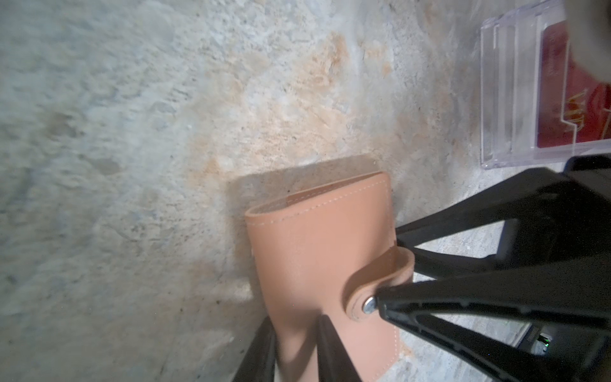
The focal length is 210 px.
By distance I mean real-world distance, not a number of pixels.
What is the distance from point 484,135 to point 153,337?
0.25 metres

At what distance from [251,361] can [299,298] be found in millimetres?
25

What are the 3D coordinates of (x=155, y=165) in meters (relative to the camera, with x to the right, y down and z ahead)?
(-0.043, -0.010, 0.066)

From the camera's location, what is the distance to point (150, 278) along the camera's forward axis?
68mm

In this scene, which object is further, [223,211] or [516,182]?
[516,182]

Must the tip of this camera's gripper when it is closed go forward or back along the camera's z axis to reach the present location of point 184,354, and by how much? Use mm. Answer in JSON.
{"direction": "back", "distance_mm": 19}

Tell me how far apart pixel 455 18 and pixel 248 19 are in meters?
0.15

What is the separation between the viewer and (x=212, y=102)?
0.235ft

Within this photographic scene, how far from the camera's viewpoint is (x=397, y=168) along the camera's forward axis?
0.411 feet

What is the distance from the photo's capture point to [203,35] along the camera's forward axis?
6.8 cm

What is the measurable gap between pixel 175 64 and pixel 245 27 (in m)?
0.03

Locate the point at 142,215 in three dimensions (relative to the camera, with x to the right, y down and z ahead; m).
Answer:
(-0.047, 0.004, 0.065)

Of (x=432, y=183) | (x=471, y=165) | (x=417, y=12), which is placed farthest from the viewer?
(x=471, y=165)

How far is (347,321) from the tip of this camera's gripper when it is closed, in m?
0.03

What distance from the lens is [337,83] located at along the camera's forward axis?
9.7cm

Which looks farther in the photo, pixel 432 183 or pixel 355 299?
pixel 432 183

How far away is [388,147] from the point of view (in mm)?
119

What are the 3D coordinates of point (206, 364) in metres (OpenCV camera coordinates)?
(-0.033, 0.057, 0.080)

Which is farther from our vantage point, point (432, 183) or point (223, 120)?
point (432, 183)

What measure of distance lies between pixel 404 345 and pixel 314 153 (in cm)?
14.5

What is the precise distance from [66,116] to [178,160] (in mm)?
27

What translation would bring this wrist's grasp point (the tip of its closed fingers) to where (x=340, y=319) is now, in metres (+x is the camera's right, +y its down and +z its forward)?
(0.021, -0.001, 0.002)

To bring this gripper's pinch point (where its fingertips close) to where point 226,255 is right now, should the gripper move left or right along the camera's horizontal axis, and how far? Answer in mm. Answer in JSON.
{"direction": "left", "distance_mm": 25}

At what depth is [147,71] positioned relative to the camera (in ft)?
0.20

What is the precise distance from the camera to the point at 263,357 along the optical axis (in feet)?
0.22

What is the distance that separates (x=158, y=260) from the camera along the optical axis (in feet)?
0.23

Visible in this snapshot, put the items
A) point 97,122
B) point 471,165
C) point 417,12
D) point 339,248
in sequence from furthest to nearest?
point 471,165
point 417,12
point 339,248
point 97,122
